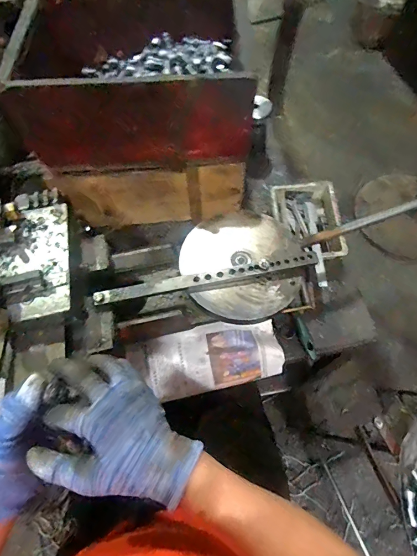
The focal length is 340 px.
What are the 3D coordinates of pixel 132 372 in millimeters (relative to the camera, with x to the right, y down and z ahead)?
(-75, 93, 339)

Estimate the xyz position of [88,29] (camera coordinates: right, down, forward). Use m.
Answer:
(-0.232, -0.482, 0.669)

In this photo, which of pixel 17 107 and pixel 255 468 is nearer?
pixel 17 107

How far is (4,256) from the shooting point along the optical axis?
0.49 metres

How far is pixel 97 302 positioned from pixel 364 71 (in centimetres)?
171.2

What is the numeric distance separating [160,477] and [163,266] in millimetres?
345

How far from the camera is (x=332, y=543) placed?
0.30 m

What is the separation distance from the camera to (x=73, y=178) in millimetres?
603

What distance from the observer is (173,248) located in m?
0.57

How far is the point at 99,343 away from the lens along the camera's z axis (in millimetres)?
487

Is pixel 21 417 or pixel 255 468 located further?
pixel 255 468

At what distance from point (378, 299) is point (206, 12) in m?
1.10

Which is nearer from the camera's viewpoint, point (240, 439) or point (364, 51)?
point (240, 439)

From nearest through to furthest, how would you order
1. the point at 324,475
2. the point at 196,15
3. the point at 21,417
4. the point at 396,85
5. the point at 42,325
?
1. the point at 21,417
2. the point at 42,325
3. the point at 196,15
4. the point at 324,475
5. the point at 396,85

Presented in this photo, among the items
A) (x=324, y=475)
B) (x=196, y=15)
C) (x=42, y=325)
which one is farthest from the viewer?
(x=324, y=475)

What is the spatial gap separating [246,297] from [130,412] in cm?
26.7

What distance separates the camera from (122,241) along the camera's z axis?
0.76 m

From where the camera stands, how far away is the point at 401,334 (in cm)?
129.4

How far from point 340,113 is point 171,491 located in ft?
5.94

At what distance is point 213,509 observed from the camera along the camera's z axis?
29.4 cm

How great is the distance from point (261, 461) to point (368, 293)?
0.96 meters

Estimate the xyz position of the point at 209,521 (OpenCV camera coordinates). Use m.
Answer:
(0.001, 0.205, 0.291)

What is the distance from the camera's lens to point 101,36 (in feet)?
2.29
